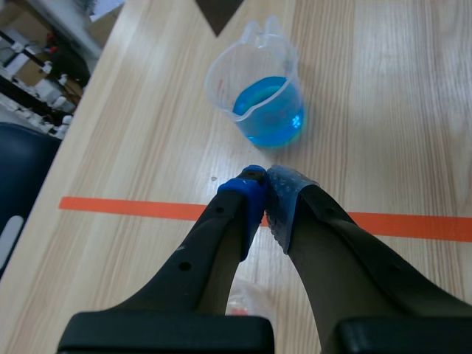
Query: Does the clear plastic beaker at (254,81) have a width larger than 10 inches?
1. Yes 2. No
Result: 2. No
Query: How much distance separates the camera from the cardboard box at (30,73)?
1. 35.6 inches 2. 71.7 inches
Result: 2. 71.7 inches
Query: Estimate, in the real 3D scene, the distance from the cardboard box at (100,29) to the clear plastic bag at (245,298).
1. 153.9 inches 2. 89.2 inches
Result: 2. 89.2 inches
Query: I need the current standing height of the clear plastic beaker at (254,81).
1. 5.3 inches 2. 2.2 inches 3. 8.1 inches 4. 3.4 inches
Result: 4. 3.4 inches
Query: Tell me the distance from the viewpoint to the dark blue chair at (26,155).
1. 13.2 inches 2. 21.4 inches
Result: 2. 21.4 inches
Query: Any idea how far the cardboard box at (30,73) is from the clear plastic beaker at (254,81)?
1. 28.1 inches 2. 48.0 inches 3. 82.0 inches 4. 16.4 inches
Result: 3. 82.0 inches
